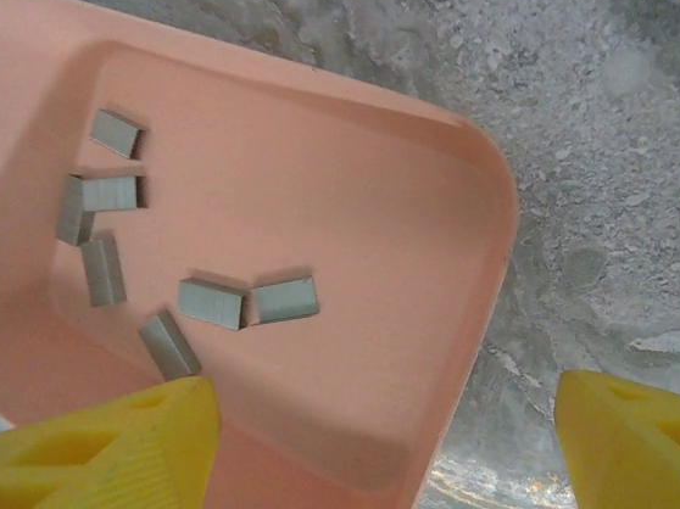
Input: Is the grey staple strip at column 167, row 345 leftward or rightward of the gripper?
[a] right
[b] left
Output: [b]
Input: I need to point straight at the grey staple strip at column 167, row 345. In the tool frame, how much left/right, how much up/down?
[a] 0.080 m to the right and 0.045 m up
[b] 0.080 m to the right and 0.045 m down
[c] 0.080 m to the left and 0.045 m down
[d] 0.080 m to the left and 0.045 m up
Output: [c]
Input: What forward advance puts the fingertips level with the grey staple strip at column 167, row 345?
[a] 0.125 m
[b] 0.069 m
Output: [b]
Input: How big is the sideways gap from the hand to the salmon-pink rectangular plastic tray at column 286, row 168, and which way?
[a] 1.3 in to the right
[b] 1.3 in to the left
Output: [b]
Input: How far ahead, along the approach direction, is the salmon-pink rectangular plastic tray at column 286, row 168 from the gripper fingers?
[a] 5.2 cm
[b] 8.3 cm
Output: [b]
